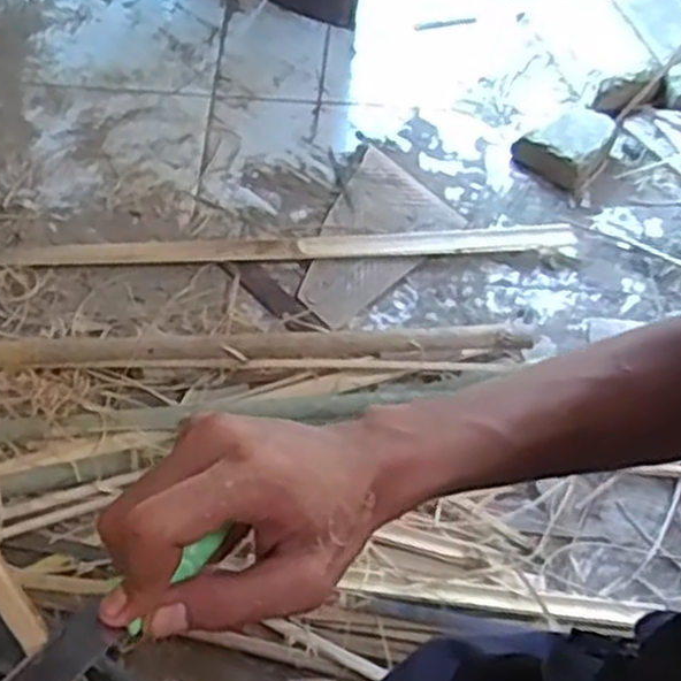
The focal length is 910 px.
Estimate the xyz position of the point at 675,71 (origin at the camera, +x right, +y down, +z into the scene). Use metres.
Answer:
(0.500, -0.402, 1.382)

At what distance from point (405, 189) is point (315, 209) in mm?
132

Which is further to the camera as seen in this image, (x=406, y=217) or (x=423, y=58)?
(x=423, y=58)

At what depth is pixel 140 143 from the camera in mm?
1303

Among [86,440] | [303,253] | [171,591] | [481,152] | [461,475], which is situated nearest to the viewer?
[171,591]

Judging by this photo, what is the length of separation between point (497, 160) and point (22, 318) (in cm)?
70.6

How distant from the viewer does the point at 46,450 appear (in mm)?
1000

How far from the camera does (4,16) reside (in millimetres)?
1423

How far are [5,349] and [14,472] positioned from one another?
162 millimetres

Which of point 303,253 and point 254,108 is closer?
point 303,253

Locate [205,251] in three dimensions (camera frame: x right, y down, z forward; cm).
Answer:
(-17.9, -11.8, 119.3)

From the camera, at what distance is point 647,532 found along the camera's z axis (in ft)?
3.49

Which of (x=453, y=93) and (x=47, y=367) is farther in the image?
(x=453, y=93)

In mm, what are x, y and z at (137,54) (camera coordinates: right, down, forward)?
(-318, -448, 1393)

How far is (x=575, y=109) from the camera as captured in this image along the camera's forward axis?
135.0 cm

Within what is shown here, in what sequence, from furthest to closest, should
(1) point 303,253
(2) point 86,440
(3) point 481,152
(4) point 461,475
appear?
1. (3) point 481,152
2. (1) point 303,253
3. (2) point 86,440
4. (4) point 461,475

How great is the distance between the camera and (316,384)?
108.6 centimetres

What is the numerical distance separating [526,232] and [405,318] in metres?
0.21

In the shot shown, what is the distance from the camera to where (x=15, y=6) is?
56.65 inches

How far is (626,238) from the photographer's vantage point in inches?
50.43

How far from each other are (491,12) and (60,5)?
711 millimetres

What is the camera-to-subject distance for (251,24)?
146.7 centimetres

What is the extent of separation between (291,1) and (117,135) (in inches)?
15.32
